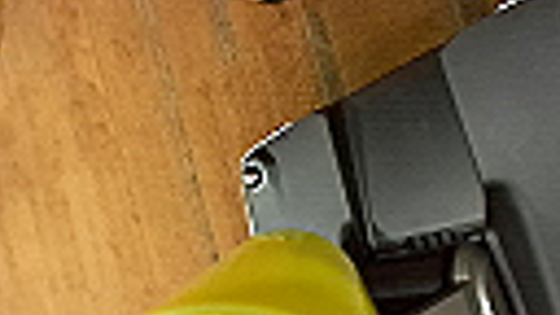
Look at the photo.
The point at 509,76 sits 41.9 centimeters from the camera.
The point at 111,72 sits 159.3 centimeters from the camera.
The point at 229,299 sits 11.6 centimeters from the camera.
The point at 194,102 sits 125.7 centimeters from the camera.
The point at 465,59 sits 45.1 centimeters from the camera.
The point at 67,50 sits 184.7 centimeters from the camera.
